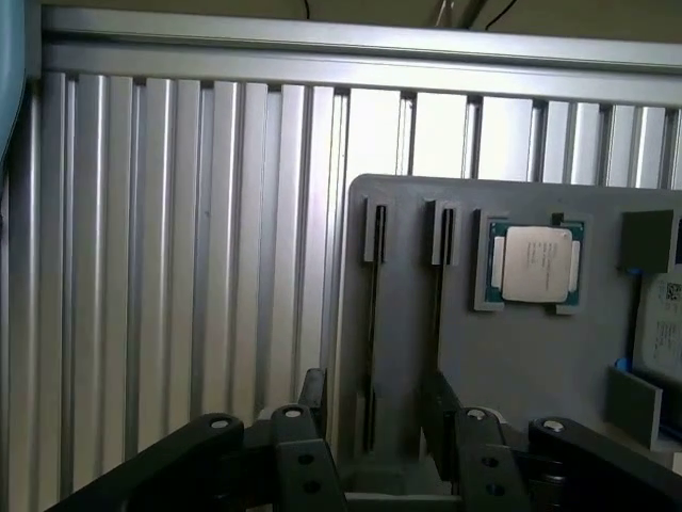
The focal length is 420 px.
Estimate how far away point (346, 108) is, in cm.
25.3
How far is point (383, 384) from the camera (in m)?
0.250
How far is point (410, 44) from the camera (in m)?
0.246
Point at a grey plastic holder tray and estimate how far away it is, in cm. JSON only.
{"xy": [526, 362], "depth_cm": 25.0}
